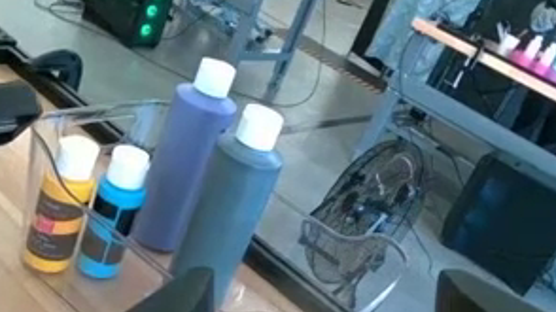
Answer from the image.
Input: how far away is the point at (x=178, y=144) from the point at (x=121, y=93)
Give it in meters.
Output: 2.63 metres
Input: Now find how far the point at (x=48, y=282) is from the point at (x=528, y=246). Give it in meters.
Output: 2.62 metres
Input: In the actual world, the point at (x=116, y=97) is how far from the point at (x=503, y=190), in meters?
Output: 1.84 metres
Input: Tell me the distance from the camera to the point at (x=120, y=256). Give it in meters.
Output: 0.42 metres
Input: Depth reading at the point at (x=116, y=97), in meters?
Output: 2.95 metres
